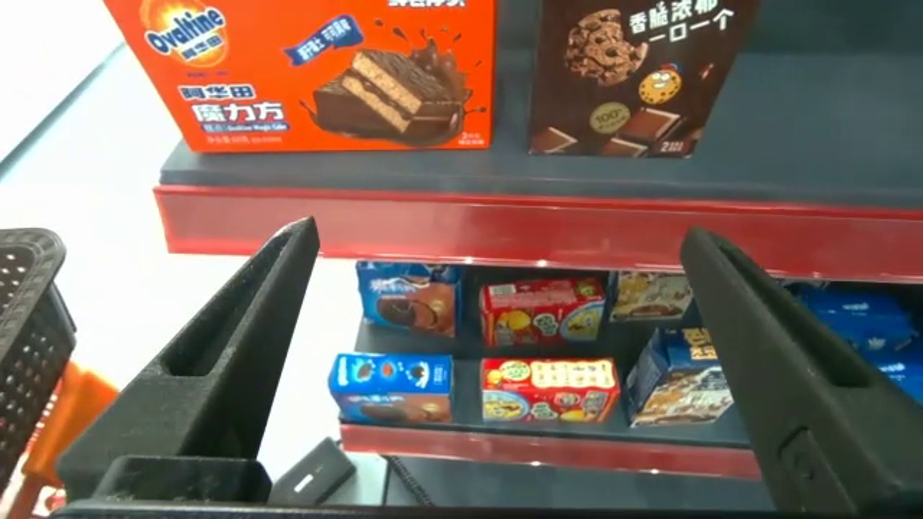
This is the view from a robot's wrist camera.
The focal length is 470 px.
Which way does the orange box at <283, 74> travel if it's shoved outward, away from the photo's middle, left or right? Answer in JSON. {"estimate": "left"}
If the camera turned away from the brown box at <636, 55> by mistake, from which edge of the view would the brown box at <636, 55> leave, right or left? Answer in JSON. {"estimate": "right"}
